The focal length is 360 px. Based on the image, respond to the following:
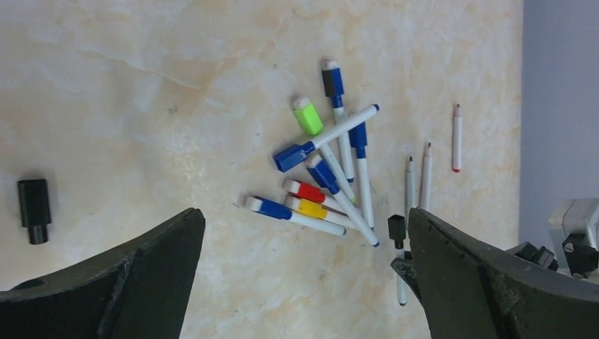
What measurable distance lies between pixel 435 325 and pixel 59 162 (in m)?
0.204

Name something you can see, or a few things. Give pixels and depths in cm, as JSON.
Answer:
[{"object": "loose black cap", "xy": [33, 208], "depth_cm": 18.4}]

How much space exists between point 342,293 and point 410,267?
7.2 cm

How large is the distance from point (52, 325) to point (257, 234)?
22.6cm

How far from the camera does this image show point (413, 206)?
15.81 inches

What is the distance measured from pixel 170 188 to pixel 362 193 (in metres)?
0.176

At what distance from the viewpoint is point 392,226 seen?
346mm

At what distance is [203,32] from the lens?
23.9cm

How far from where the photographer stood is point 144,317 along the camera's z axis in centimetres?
9.5

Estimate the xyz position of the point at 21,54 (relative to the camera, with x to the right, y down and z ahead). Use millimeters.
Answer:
(-142, -58, 183)

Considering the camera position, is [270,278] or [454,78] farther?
[454,78]

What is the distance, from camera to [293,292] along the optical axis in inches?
12.41

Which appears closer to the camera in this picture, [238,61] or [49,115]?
[49,115]

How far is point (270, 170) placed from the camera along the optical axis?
285mm

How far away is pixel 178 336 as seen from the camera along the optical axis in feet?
0.399

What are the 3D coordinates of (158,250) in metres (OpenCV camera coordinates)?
(-0.041, 0.024, 0.104)

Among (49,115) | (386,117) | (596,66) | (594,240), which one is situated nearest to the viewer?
(49,115)

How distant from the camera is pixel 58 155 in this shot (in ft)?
0.648
